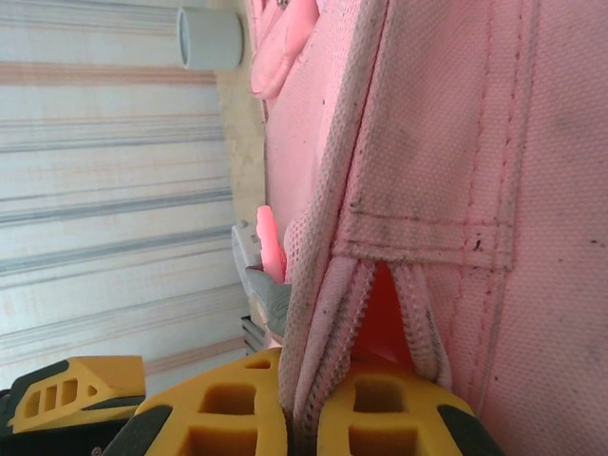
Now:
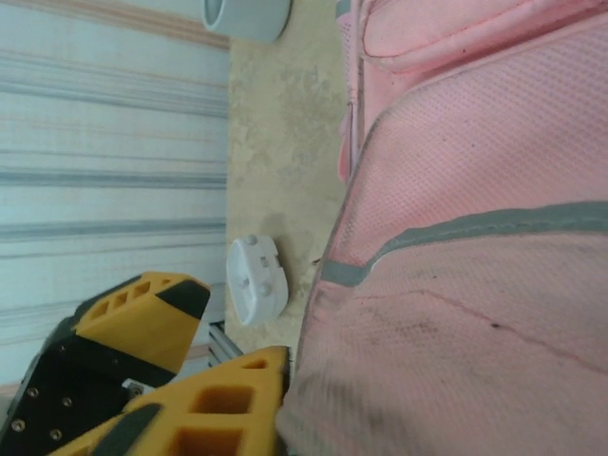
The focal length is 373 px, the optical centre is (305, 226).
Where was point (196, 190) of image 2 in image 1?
[211, 203]
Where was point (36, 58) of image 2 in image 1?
[74, 120]
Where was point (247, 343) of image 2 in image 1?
[265, 321]
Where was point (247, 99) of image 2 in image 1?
[232, 117]
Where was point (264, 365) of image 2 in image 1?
on the gripper
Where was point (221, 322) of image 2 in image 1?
[249, 315]
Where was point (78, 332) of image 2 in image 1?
moved
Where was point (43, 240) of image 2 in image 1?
[95, 259]
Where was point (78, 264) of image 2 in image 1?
[124, 276]
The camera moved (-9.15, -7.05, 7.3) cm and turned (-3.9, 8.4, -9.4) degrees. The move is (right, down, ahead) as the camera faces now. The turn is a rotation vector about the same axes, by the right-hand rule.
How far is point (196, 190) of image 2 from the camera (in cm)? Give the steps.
Match in image 1: (211, 203)
Lens distortion: small
Without the rotation = (211, 203) rotated by (3.9, -8.4, 9.4) degrees = (157, 155)
Disparity in x = 157 − 196 = -39 px
Pixels from centre = 157 − 305 = -148 px
Depth = (focal length × move right − pixels from centre × move ahead) / disparity = (373 × (-9.15) − (-148) × 7.3) / (-39) = (-3412.95 − (-1080.4)) / (-39) = -2332.55 / (-39) = 59.8 cm
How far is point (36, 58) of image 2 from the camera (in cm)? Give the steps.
Match in image 1: (74, 120)
Lens distortion: small
Without the rotation = (74, 120) rotated by (3.9, -8.4, 9.4) degrees = (9, 32)
Disparity in x = 9 − 36 = -27 px
Pixels from centre = 9 − 305 = -296 px
Depth = (focal length × move right − pixels from centre × move ahead) / disparity = (373 × (-9.15) − (-296) × 7.3) / (-27) = (-3412.95 − (-2160.8)) / (-27) = -1252.15 / (-27) = 46.4 cm
